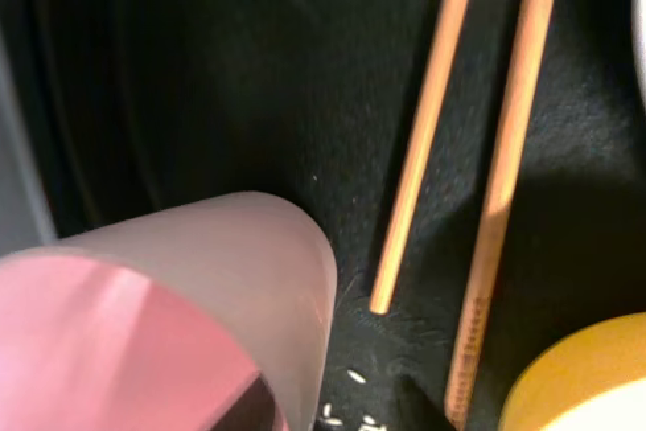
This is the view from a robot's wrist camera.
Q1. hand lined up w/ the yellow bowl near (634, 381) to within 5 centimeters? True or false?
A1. false

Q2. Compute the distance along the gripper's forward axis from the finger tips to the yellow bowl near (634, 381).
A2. about 1.6 centimeters

